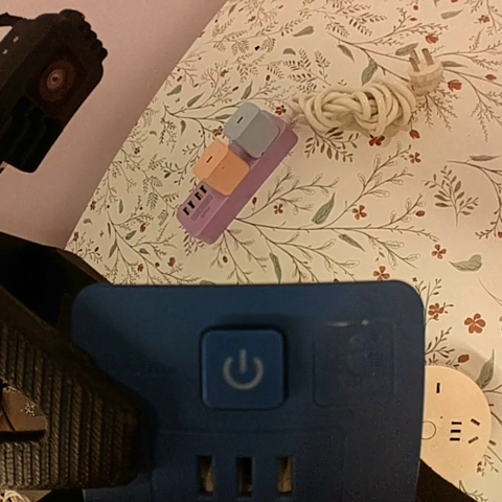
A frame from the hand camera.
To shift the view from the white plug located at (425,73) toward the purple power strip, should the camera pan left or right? Left.
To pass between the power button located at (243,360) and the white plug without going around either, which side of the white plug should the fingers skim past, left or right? Left.
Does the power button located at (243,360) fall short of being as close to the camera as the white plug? No.
